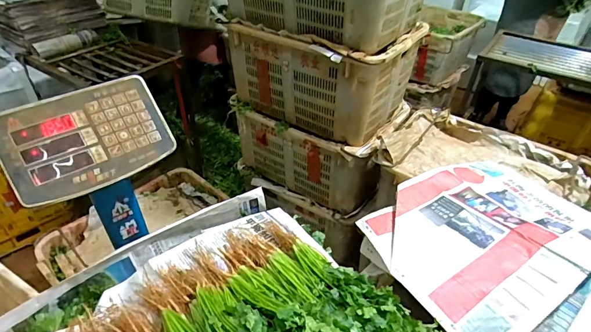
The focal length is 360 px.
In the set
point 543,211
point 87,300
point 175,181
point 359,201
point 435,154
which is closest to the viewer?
point 87,300

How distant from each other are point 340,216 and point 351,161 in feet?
1.009

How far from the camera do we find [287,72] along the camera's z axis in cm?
129.4

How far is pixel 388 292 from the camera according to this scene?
0.587 m

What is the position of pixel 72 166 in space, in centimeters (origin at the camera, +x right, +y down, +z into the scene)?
(-33.6, 0.1, 54.6)

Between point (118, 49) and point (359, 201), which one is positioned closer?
point (359, 201)

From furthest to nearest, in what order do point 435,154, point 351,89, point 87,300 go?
point 435,154 → point 351,89 → point 87,300

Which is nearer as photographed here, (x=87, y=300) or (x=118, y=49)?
(x=87, y=300)

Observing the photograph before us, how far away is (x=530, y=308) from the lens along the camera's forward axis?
2.096 feet

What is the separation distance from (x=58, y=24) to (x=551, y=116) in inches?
108.51

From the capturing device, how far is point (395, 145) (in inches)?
51.78

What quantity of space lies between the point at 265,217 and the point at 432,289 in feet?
1.127

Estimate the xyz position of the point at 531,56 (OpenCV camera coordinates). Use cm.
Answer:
(142.7, -66.5, 219.6)

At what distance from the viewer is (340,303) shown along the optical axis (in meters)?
0.548

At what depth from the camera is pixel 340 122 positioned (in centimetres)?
127.6

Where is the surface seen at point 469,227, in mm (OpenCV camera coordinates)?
(385, 136, 801)

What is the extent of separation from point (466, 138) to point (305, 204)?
0.728 meters

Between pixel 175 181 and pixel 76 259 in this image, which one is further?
pixel 175 181

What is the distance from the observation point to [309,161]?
144.5 centimetres

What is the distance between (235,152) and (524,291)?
6.101 ft

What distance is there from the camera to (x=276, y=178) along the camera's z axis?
1.660 metres

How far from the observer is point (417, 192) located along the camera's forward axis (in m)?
0.881

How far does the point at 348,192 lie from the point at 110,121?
1.047 m
